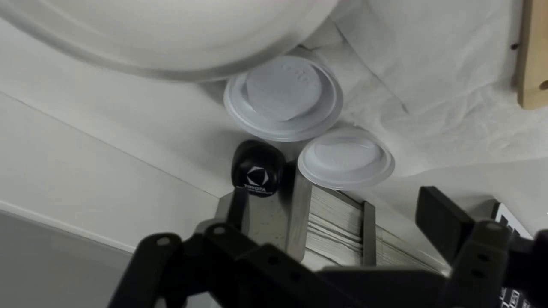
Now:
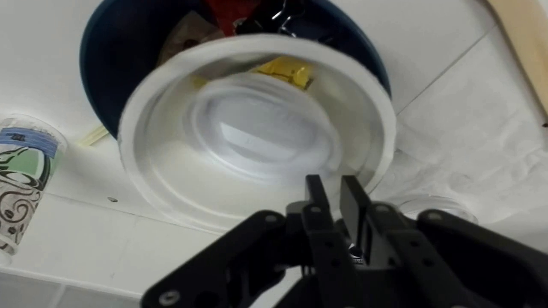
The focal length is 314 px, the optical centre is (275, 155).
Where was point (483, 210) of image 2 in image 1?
[402, 159]
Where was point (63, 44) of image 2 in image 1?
out of view
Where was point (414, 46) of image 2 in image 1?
out of view
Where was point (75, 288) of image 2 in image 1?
out of view
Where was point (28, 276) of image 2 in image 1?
out of view
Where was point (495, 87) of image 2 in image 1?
out of view
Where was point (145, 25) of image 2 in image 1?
out of view
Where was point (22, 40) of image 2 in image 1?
out of view
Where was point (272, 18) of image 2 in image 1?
out of view
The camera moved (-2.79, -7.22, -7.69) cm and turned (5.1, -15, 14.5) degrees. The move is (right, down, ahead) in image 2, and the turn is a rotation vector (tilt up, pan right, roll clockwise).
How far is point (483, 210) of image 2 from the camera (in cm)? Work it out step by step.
Match in image 1: (402, 159)
Lens distortion: small
Without the rotation = (402, 159) rotated by (-5.1, 15, -14.5) degrees = (511, 141)
Parallax in y = 141 − 210 = -69 px
Pixels from centre = 141 − 155 = -14 px
Depth = (focal length × move down − pixels from centre × move ahead) ÷ parallax = (314 × (-7.22) − (-14) × (-7.69)) ÷ (-69) = (-2267.08 − 107.66) ÷ (-69) = -2374.74 ÷ (-69) = 34.4 cm
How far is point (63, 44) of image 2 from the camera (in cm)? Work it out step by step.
Match in image 1: out of view, so can't triangulate
Estimated depth ≈ 23.7 cm
